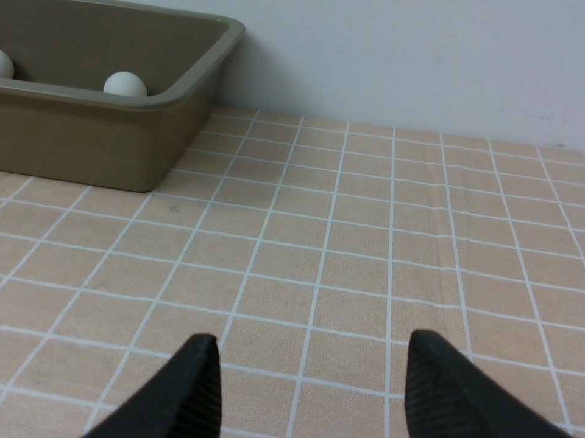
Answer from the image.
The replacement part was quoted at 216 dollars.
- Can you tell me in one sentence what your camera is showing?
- A brown bin holding round white objects sits at the upper left of a tan surface with white grid lines, with a pale wall behind and two black gripper fingers in front.
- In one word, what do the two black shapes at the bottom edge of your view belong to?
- Gripper
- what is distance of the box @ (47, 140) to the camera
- About 41.4 centimeters
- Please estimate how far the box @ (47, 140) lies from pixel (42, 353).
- About 17.8 centimeters
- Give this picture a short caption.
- Brown bin on a tan gridded surface
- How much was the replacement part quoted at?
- 216 dollars
